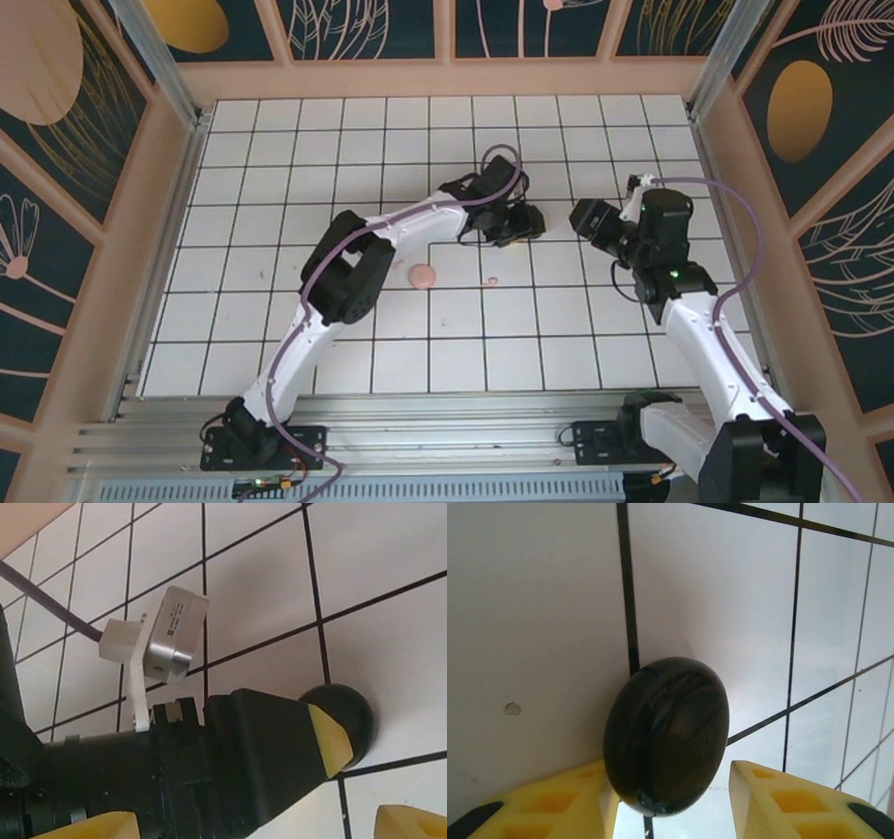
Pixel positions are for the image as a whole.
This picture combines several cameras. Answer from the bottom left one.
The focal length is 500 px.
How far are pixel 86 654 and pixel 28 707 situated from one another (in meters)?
0.10

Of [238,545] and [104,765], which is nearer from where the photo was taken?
[104,765]

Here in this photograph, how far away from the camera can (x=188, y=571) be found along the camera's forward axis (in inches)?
16.95

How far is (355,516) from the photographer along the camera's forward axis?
1.080ft

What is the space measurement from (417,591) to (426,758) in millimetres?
97

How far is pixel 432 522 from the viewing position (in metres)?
0.29

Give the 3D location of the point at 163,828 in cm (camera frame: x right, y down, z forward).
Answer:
(-2.2, 5.9, 18.9)

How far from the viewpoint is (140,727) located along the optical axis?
21.7cm

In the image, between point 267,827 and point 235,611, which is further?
point 235,611

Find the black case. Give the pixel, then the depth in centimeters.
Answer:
[347,710], 26.4 centimeters

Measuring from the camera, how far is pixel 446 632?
264 mm

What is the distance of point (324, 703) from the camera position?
0.903 feet

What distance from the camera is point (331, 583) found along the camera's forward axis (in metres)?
0.33

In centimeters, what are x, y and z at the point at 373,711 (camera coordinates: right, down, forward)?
(8.6, 2.3, 27.9)

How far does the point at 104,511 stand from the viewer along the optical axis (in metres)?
0.57

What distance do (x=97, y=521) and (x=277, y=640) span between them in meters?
0.33
